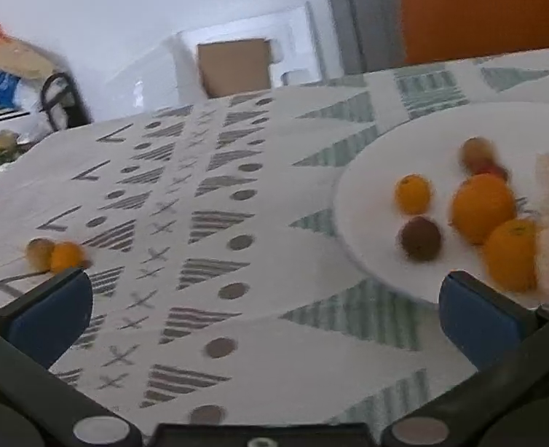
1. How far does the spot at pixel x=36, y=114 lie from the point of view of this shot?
179.2 cm
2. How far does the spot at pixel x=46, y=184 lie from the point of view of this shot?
54.0 cm
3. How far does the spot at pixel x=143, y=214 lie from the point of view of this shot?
42.9 cm
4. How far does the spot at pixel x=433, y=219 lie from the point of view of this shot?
33.9 cm
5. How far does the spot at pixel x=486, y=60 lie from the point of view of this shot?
52.3 cm
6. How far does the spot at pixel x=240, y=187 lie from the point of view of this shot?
43.0 cm
